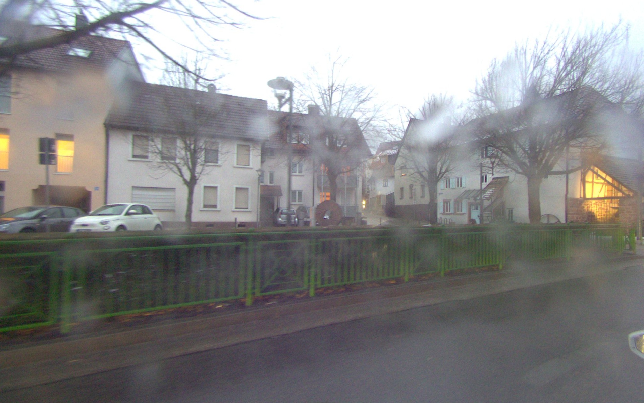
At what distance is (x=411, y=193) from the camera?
41.2 meters

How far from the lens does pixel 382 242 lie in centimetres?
593

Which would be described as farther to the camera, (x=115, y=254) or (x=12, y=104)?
(x=12, y=104)

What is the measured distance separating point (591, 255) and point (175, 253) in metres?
10.9

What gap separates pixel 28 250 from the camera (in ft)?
11.1

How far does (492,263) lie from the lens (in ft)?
25.3

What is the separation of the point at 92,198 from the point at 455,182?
28894mm

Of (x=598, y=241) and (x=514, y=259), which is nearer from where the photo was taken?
(x=514, y=259)

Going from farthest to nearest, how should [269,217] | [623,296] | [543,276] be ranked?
[269,217], [623,296], [543,276]

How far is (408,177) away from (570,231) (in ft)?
108

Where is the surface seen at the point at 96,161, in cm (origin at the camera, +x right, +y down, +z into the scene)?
(-1350, -241, 1955)

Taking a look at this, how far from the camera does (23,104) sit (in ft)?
59.8

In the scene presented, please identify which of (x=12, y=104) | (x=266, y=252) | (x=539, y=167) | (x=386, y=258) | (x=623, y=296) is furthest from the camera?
(x=12, y=104)

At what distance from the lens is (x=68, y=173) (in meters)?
19.0

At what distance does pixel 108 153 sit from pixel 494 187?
2729cm

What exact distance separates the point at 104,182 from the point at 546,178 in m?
29.3

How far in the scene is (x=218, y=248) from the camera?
4419 mm

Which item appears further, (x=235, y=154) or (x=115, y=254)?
(x=235, y=154)

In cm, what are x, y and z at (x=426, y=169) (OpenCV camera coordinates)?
(584, -189, 1894)

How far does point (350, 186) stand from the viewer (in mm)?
33366

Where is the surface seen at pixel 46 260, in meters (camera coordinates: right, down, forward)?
(-2.94, 0.57, 3.50)

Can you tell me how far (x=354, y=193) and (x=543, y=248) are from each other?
24931mm

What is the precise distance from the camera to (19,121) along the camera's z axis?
1820 centimetres
